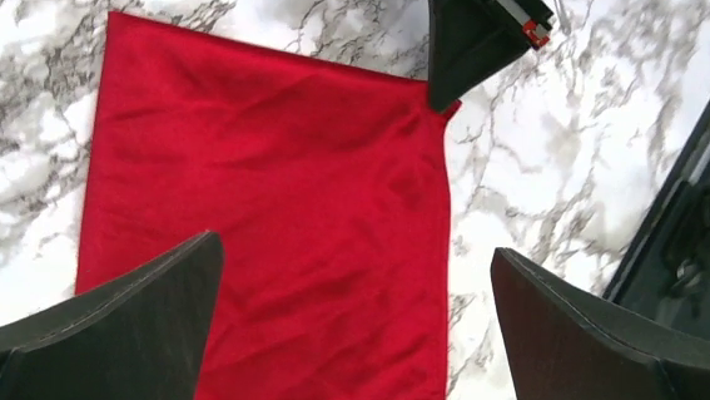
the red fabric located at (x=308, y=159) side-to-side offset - 1.4 inches left
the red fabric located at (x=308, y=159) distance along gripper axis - 5.7 inches
